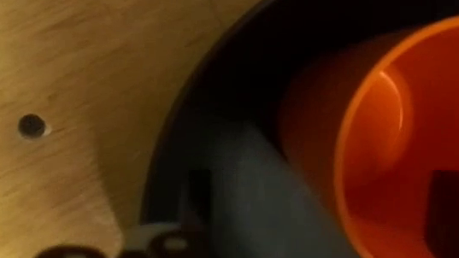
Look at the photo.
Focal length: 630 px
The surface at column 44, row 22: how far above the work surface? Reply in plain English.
The surface at column 44, row 22 is 0 millimeters above the work surface.
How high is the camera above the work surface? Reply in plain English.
The camera is 231 millimeters above the work surface.
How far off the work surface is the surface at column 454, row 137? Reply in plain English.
The surface at column 454, row 137 is 31 millimeters above the work surface.
